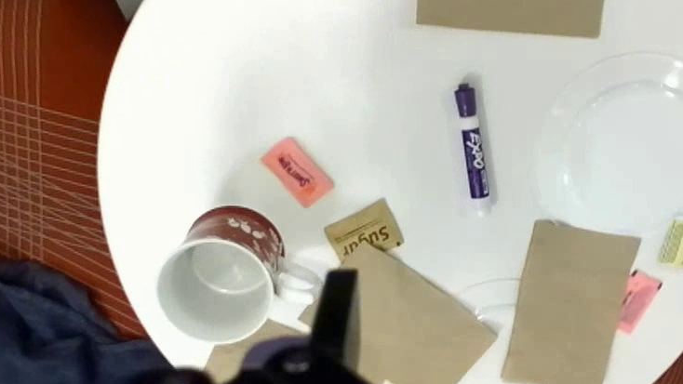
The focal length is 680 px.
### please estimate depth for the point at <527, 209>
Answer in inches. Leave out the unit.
24.8

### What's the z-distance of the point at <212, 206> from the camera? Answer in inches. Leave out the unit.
25.1

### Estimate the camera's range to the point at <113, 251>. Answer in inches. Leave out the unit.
25.7

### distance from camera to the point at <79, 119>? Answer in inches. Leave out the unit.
35.0

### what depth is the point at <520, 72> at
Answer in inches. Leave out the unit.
23.5

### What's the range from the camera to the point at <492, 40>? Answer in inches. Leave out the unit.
23.2

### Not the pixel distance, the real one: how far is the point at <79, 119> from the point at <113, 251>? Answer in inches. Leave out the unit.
11.8

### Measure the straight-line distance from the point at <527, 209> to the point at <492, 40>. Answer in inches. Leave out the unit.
6.3

